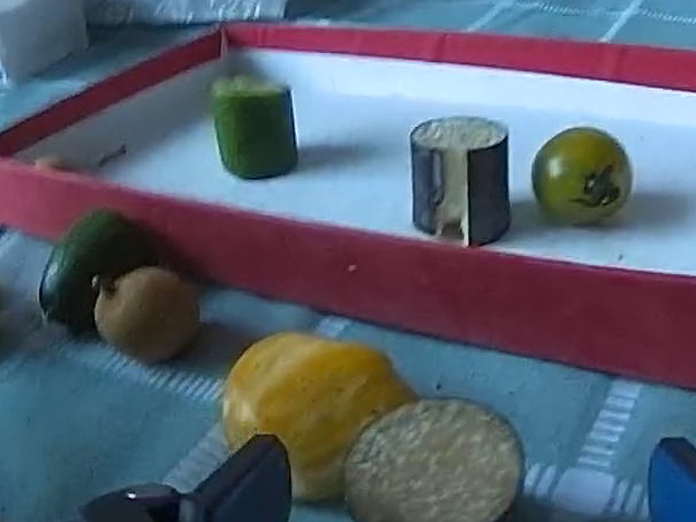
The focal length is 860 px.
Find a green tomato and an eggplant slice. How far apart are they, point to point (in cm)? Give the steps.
Green tomato: pixel (584, 175), depth ≈ 28.4 cm
Eggplant slice: pixel (435, 501), depth ≈ 15.6 cm
Gap across the image ≈ 8.4 cm
Depth gap = 28.4 − 15.6 = 12.8 cm
Straight-line distance = √(gap across the image² + depth gap²) = √(8.4² + 12.8²) = 15.3 cm
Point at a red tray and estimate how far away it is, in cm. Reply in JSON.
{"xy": [383, 294], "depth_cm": 24.5}
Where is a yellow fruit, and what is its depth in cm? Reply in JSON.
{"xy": [308, 403], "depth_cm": 19.5}
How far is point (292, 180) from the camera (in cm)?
34.7
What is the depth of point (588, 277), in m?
0.213
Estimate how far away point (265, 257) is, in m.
0.259
